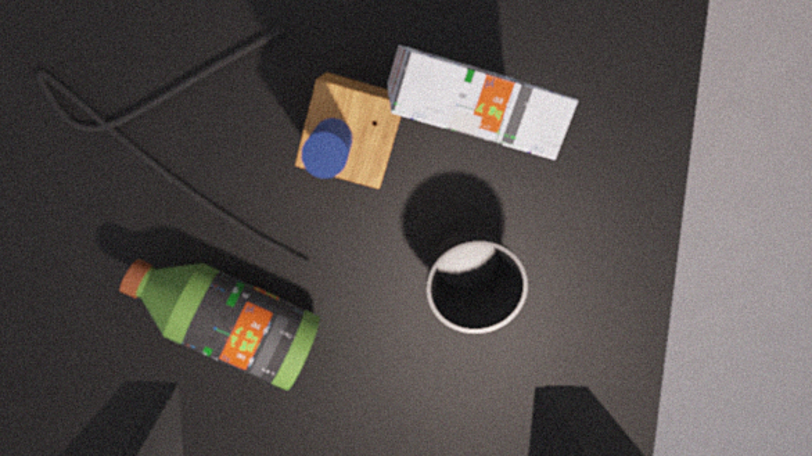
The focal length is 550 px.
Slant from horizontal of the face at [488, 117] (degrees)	0
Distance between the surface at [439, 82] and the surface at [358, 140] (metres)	0.12
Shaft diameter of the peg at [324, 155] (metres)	0.03
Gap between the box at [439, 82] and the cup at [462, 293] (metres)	0.09
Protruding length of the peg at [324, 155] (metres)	0.06
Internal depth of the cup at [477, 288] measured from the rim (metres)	0.06
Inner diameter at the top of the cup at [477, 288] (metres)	0.07
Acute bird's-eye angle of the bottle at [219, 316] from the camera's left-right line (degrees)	28
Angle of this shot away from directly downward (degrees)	20
